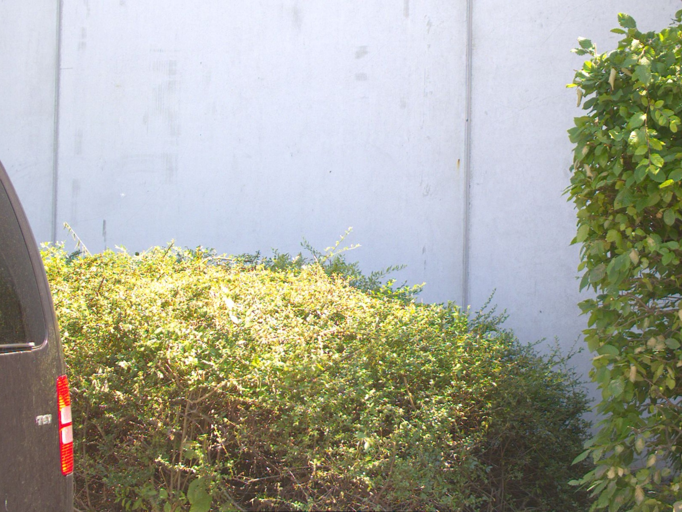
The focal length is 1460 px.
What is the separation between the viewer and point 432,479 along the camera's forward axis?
493 centimetres

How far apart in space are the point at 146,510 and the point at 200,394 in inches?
18.5

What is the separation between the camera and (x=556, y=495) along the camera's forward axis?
6013 mm

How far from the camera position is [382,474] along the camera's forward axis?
16.1 feet

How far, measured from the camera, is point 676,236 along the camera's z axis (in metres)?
4.48

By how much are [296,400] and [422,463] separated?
476 mm

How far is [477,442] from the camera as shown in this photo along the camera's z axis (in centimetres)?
562

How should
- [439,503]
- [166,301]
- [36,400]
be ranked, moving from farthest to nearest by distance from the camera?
[166,301]
[439,503]
[36,400]

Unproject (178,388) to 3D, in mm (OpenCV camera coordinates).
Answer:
(-566, 458, 5096)

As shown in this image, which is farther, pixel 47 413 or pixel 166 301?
pixel 166 301

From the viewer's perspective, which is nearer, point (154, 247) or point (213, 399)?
point (213, 399)

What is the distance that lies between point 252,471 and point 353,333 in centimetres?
79

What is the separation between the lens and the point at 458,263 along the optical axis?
24.4 feet

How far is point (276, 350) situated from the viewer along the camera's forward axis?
5199 millimetres

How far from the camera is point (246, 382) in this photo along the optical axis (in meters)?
5.06

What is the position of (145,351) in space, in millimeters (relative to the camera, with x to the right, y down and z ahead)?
(-696, 339, 5202)

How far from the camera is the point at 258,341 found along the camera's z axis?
5.16m

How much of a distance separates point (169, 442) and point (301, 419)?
1.71 ft

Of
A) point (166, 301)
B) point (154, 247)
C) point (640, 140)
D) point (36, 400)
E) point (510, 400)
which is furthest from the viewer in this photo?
point (154, 247)

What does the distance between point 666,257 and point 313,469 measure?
4.46 feet

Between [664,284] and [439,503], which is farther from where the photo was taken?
[439,503]

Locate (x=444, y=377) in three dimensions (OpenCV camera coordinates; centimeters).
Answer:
(37, 43, 522)

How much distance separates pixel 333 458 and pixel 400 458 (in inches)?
10.6
